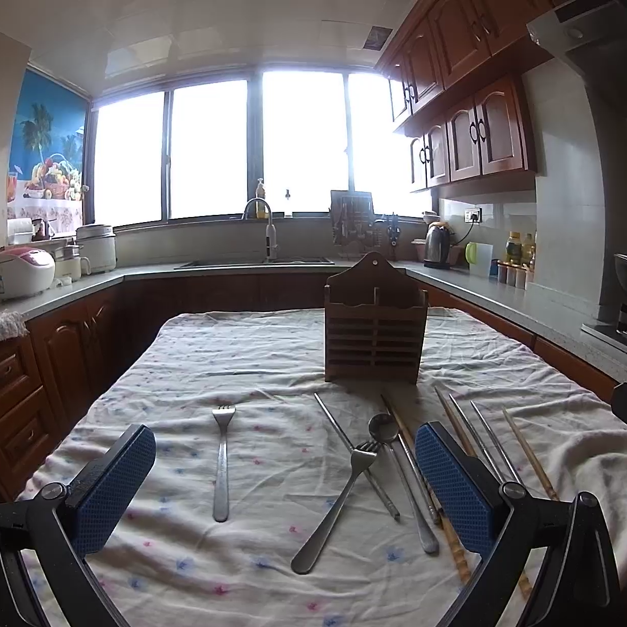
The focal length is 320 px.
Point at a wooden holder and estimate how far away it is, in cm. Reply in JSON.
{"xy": [376, 306], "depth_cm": 41.3}
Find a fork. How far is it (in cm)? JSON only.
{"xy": [364, 454], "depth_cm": 27.6}
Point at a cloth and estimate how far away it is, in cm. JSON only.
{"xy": [203, 589], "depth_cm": 15.4}
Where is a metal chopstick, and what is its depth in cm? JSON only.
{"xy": [376, 486], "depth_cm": 25.0}
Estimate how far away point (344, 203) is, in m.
1.71
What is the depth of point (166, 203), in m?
2.03
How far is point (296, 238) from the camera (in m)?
1.92
